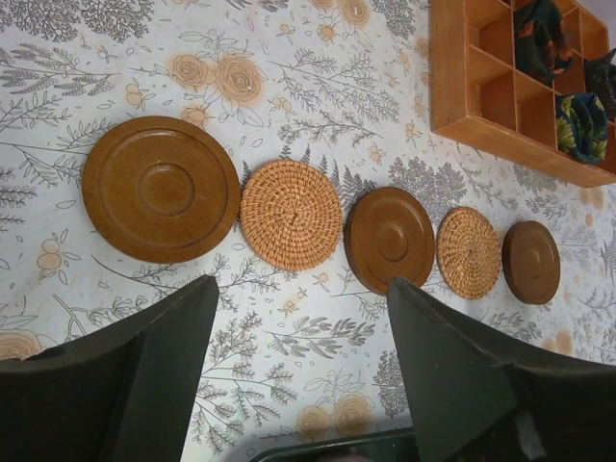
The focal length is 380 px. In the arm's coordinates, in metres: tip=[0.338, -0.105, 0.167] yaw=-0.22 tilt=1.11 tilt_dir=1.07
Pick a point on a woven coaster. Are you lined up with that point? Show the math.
Woven coaster: pixel (290, 207)
Going straight down, the gripper lands at: (202, 289)
Error right in the picture ≈ 0.069 m
Error up in the picture ≈ 0.070 m
Picture right, in the arm's axes = (cos(yaw), sin(yaw)) = (cos(-0.22), sin(-0.22)) = (0.976, -0.218)
Picture up, in the arm's axes = (-sin(yaw), cos(yaw)) = (0.218, 0.976)
Move = error right × picture right + error up × picture up = 0.069 × (0.976, -0.218) + 0.070 × (0.218, 0.976) = (0.083, 0.053) m
Target = tip + move = (0.338, -0.105) + (0.083, 0.053) = (0.421, -0.052) m
Length of the move = √(0.083² + 0.053²) = 0.098 m
Lined up (within 0.02 m)? 0.098 ≥ 0.02, so no
